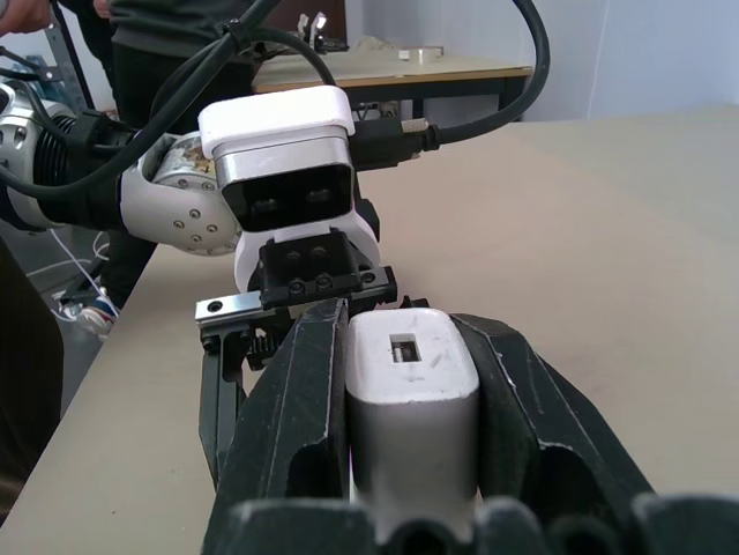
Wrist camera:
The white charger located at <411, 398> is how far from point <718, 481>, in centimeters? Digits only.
15.9

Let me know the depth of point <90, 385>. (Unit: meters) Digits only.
0.229

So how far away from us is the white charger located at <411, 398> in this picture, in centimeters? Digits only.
7.2

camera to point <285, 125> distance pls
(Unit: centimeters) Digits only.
13.9

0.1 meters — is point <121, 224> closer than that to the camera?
no

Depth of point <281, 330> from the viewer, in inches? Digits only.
7.1

